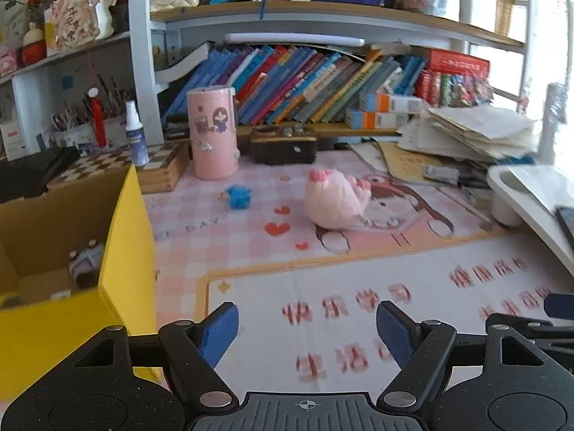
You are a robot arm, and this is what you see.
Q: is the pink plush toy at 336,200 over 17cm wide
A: No.
